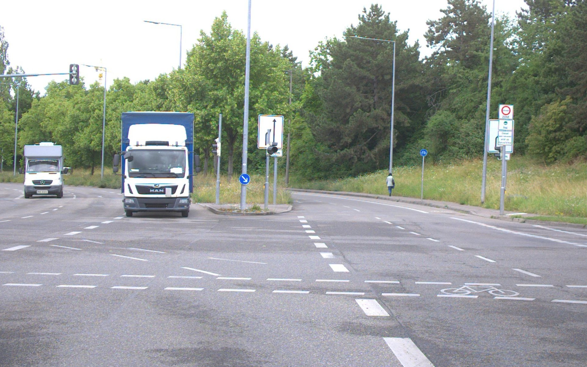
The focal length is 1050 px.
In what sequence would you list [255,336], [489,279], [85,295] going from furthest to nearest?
[489,279]
[85,295]
[255,336]

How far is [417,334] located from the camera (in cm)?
998

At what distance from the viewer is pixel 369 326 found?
10502 mm

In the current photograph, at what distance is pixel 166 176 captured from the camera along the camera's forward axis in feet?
120

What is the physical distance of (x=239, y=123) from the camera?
58699 millimetres

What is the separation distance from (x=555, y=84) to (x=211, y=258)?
57.7 m

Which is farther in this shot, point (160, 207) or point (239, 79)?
point (239, 79)

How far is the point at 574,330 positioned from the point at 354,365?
3.21 metres

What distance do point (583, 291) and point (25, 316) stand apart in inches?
296

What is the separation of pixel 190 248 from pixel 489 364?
13666mm

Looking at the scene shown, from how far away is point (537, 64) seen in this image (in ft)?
262

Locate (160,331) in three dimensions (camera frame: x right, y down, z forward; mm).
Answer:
(-1241, 1370, 9815)

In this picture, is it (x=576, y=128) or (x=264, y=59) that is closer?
(x=264, y=59)

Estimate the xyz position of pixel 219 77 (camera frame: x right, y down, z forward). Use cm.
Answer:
(-427, -604, 6030)

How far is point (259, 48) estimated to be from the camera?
195 ft

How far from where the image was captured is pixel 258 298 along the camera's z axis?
12.7 m

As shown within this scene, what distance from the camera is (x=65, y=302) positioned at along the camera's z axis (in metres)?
12.0

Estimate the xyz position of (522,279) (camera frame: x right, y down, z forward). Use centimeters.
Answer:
(342, 143, 1576)

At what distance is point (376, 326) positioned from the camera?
34.6 feet

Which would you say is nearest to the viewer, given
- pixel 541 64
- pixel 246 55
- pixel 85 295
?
pixel 85 295

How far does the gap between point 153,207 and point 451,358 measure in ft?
93.8

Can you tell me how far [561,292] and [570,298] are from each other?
67 cm

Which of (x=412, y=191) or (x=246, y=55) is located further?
(x=412, y=191)
